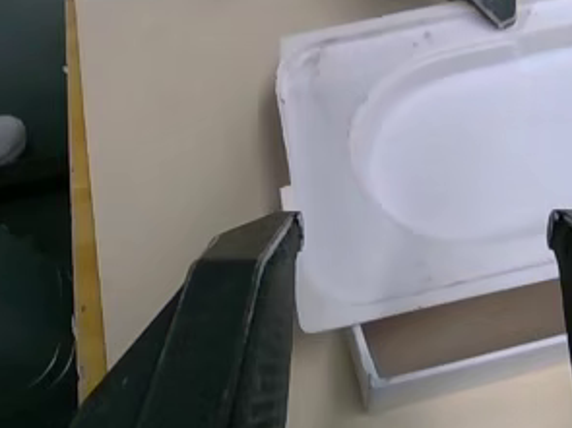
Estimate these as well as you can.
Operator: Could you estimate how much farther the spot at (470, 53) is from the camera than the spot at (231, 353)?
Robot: approx. 127 mm
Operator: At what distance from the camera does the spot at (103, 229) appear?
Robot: approx. 216 mm
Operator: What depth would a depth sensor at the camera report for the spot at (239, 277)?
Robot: approx. 76 mm
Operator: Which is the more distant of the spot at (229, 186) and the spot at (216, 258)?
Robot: the spot at (229, 186)
